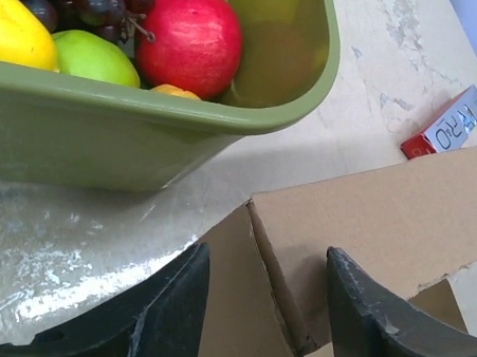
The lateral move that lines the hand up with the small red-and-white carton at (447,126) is 21.2 cm right.
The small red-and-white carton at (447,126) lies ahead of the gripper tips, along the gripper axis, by 32.3 cm.
